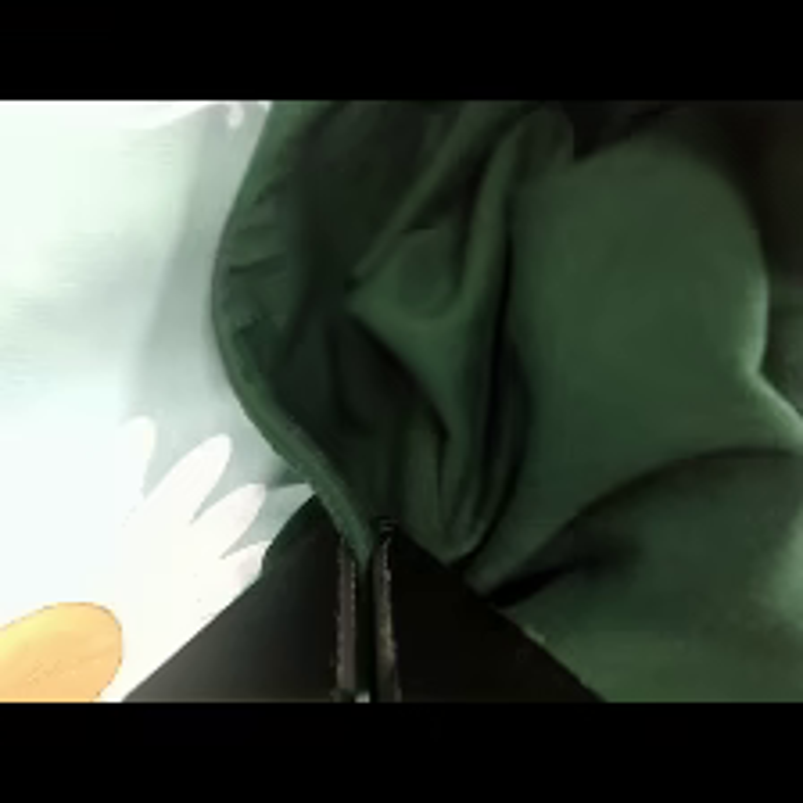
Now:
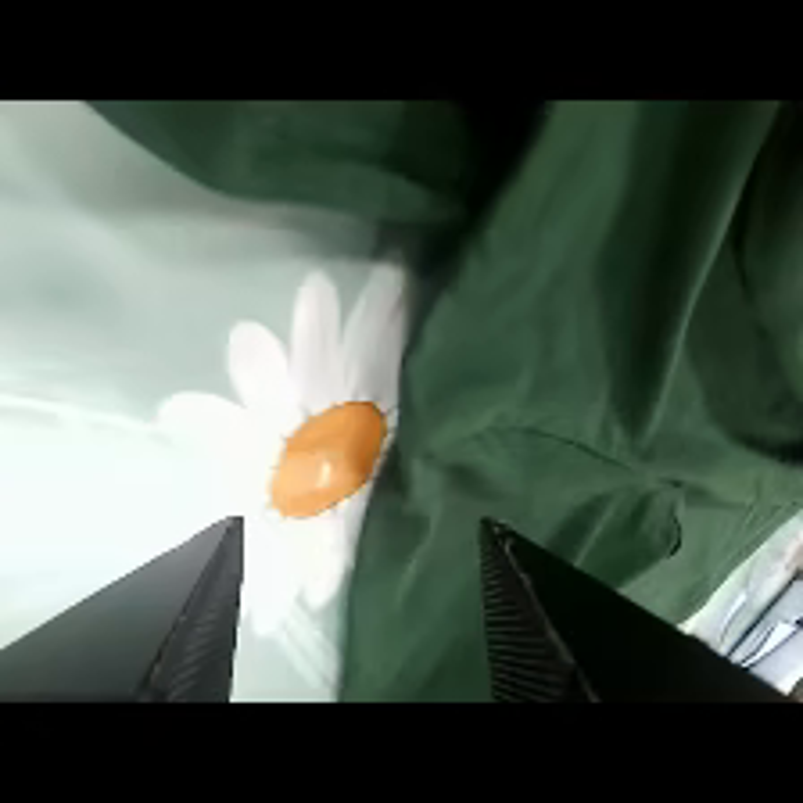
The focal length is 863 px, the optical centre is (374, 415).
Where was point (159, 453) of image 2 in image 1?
out of view
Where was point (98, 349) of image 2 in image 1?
out of view
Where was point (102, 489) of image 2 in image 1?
out of view
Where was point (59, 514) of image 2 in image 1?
out of view
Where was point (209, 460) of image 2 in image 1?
out of view
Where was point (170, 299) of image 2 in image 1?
out of view
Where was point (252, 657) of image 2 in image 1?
out of view
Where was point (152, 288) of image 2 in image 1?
out of view
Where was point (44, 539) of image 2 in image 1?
out of view
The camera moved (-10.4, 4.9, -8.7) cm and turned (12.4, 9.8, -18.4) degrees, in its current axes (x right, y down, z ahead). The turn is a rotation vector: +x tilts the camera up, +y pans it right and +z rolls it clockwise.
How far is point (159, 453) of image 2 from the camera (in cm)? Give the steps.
Match in image 1: out of view, so can't triangulate
Depth ≈ 19.6 cm
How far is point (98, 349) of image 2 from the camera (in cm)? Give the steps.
Match in image 1: out of view, so can't triangulate
Depth ≈ 17.1 cm
